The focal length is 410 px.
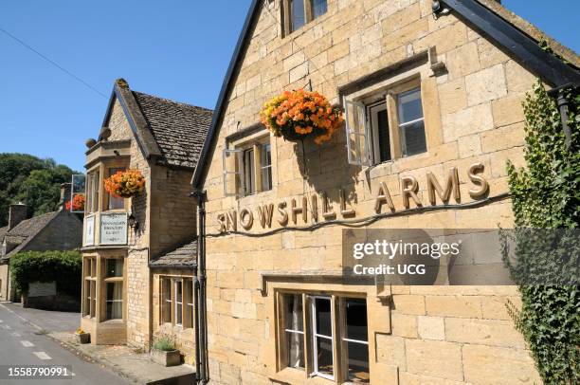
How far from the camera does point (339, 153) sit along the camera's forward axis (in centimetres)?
674

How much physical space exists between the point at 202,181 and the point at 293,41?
4.03m

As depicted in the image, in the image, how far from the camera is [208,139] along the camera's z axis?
9.80 meters

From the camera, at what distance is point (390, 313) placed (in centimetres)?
578

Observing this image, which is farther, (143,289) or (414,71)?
(143,289)

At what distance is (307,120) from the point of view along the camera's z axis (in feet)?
21.0

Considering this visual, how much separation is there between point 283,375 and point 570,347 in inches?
179

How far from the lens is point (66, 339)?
15.5m

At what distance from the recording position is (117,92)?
16.0 metres

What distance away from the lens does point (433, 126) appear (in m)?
5.59

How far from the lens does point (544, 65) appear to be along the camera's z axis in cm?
453

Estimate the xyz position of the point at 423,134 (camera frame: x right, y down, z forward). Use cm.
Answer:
(191, -84, 591)

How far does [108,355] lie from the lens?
41.5 feet

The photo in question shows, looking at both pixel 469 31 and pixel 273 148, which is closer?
pixel 469 31

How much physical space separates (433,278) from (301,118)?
3.01 m

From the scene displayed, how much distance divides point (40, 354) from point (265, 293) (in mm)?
10183

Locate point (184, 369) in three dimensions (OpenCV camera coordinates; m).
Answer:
(-2.70, 4.52, 10.53)

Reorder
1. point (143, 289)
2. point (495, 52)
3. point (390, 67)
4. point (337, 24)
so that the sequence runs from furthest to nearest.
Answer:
1. point (143, 289)
2. point (337, 24)
3. point (390, 67)
4. point (495, 52)

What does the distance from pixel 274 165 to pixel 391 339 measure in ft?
12.6

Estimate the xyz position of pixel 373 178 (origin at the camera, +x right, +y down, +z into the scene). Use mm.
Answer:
(1262, -207, 6203)

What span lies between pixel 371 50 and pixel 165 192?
913cm

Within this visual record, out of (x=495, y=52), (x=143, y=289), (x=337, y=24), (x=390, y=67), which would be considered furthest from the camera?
(x=143, y=289)

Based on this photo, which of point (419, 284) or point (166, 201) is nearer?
point (419, 284)
